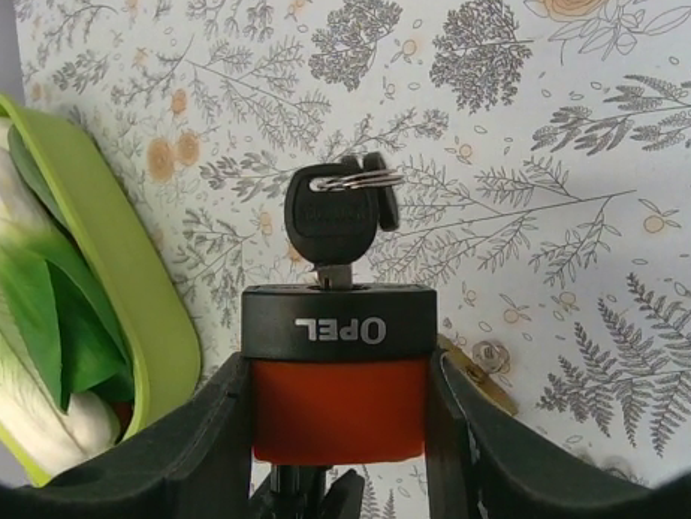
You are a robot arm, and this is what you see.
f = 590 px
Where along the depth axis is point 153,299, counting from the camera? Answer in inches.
About 18.8 inches.
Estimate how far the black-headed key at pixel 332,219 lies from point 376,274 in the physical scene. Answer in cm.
About 24.7 centimeters.
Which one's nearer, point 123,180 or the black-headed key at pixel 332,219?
The black-headed key at pixel 332,219.
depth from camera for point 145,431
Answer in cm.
Estimated at 9.4 centimeters.
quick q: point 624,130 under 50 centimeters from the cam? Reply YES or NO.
YES
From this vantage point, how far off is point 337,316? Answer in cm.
About 13.0 centimeters from the camera.
